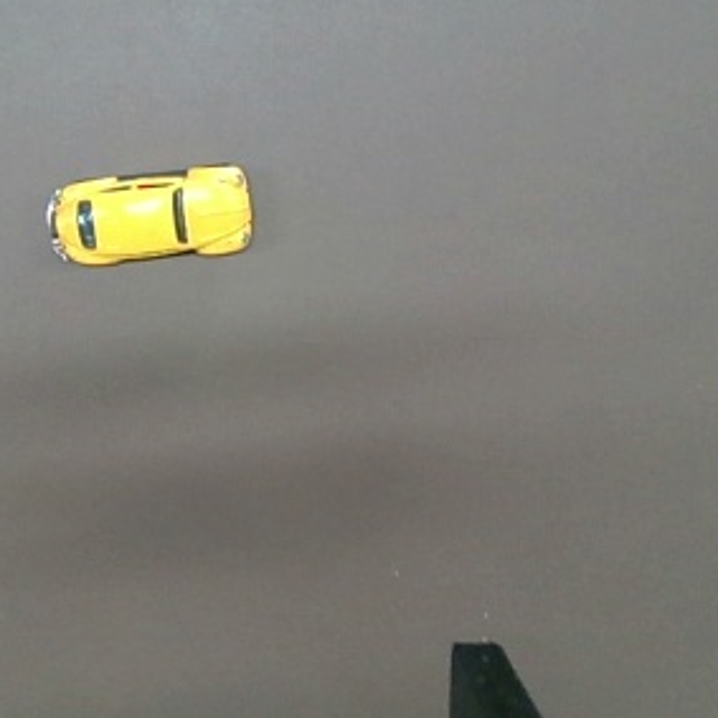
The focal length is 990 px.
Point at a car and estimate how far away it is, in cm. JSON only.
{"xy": [194, 211], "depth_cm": 52.3}
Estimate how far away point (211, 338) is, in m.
0.561
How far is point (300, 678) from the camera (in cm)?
59.4
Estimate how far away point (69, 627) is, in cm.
58.8
